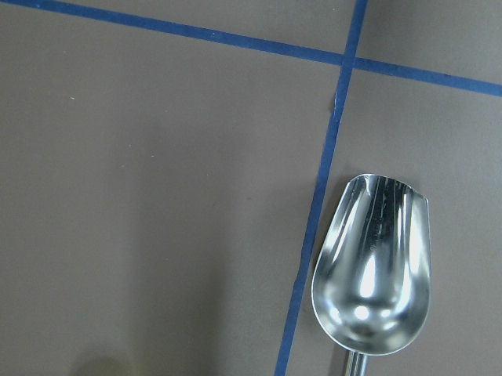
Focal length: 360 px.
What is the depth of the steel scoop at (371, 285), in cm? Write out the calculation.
True span ≈ 15.4 cm
Edge pixels: (371, 174), (371, 355)
Apparent span = 355 - 174 = 181 px
Depth = focal length * true span / apparent span = 360 * 15.4 / 181 = 30.6 cm
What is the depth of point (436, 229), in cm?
33.2
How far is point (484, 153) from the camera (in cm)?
32.5
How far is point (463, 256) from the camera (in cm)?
33.2
